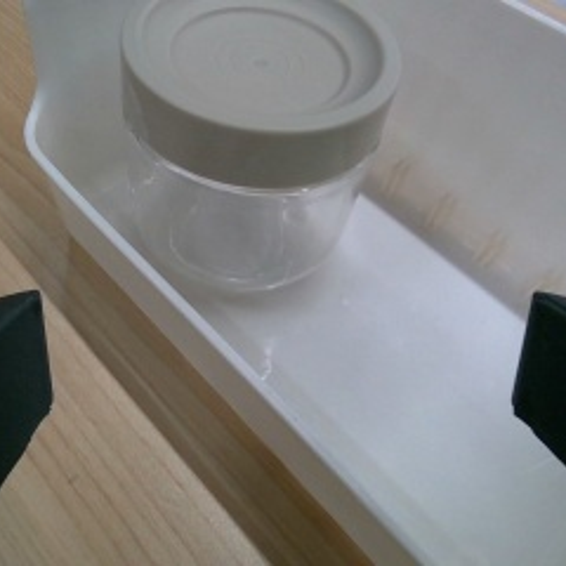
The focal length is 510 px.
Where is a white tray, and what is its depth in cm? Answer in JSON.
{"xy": [553, 175], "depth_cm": 18.2}
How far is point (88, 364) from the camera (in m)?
0.18
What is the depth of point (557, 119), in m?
0.17
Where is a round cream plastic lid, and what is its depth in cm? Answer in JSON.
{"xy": [262, 79], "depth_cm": 14.3}
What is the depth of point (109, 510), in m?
0.15
